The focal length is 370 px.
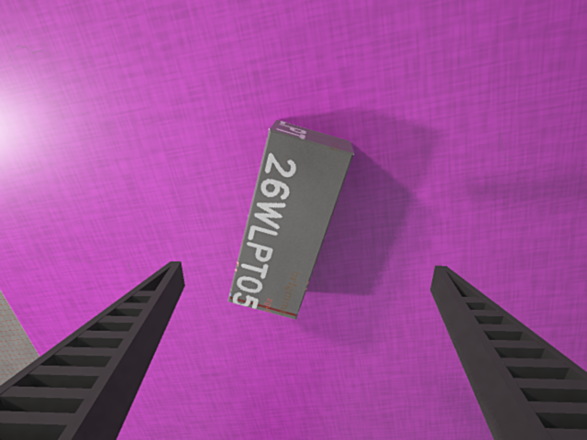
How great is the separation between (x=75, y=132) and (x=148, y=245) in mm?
65

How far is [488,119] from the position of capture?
161 mm

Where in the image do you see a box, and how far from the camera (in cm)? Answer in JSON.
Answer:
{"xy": [289, 217], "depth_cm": 15.9}

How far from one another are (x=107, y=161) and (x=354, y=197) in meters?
0.122

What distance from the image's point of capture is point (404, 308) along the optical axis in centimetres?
20.4

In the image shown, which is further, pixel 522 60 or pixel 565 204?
pixel 565 204

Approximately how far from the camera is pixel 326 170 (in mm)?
150

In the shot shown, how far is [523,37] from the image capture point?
0.148 m

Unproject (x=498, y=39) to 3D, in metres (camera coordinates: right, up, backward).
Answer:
(0.082, 0.072, -0.149)

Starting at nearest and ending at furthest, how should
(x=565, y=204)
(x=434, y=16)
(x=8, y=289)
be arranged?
(x=434, y=16) → (x=565, y=204) → (x=8, y=289)

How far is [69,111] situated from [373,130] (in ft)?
0.465

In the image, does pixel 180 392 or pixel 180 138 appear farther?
pixel 180 392

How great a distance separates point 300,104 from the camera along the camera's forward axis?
164mm

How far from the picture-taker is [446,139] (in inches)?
6.53

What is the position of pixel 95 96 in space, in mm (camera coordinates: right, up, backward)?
(-91, 57, -170)

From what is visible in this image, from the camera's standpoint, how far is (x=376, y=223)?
185mm

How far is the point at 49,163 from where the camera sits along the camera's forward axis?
0.606 feet

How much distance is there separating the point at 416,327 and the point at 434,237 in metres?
0.057
